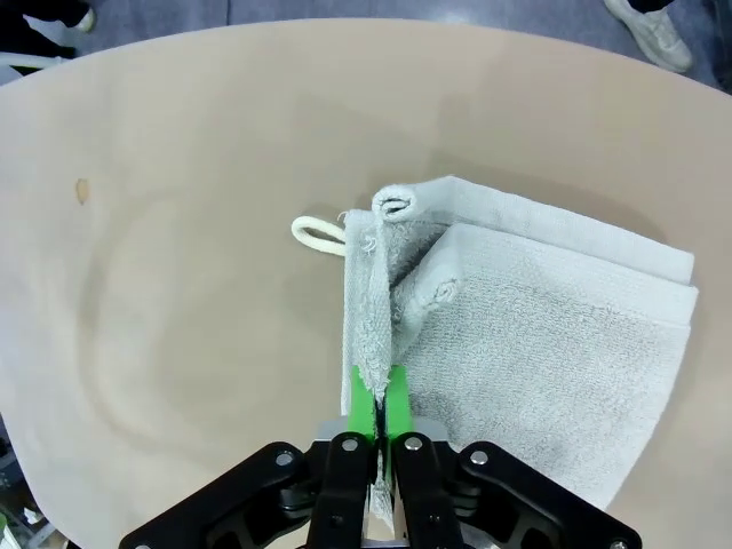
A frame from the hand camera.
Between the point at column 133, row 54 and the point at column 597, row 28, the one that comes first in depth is the point at column 133, row 54.
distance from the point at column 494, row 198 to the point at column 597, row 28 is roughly 1076 mm
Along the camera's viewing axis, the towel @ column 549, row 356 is 161 mm out.
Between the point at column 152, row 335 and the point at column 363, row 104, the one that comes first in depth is the point at column 363, row 104.
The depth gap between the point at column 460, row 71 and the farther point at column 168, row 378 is 86 mm.
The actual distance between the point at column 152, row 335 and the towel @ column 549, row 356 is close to 243 mm.
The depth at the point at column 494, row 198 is 164 mm.
